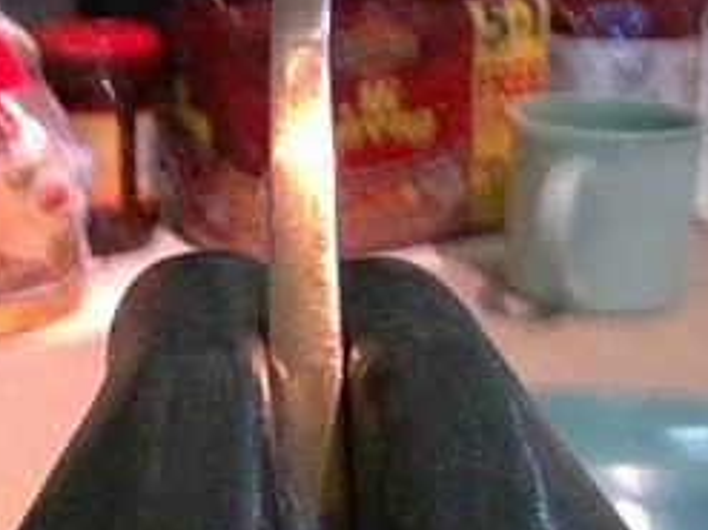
Q: Of left or right, which half of the picture lacks the pale green mug? Answer in JSON.
A: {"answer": "left"}
Q: If the image is split into two equal columns numbered 0 and 1 from the left, which holds the pale green mug, column 1 or column 0? Answer in JSON.
A: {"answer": "column 1"}
